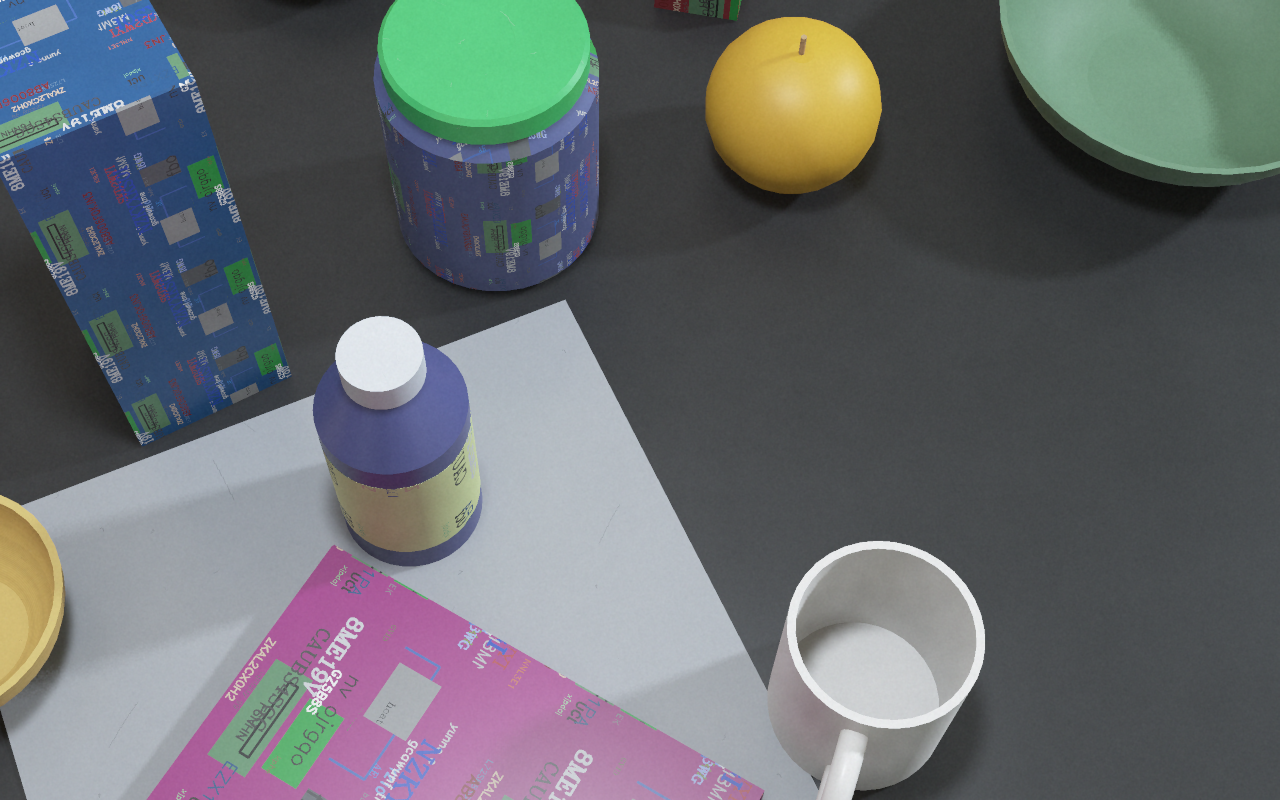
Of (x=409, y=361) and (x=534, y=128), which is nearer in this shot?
(x=409, y=361)

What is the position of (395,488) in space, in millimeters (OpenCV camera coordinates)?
(-88, 32, 610)

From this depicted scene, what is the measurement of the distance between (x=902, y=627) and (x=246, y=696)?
9.89 inches

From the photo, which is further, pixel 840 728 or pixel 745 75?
pixel 745 75

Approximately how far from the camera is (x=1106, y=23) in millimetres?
811

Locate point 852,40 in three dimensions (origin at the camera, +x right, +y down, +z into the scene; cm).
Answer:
(9.2, -15.6, 73.1)

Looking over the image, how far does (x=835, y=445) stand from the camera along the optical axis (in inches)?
27.76

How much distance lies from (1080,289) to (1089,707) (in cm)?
19.2

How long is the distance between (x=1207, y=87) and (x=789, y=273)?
0.23 metres

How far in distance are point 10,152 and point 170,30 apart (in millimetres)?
294

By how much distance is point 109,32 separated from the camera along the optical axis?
0.55 metres

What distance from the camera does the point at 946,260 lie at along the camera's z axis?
0.75 m

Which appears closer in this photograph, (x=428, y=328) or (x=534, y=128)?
(x=534, y=128)

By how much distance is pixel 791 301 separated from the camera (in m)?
0.74

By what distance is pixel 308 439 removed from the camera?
0.70 metres

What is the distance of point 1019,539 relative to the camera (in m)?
0.69

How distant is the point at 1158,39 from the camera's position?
80.8cm
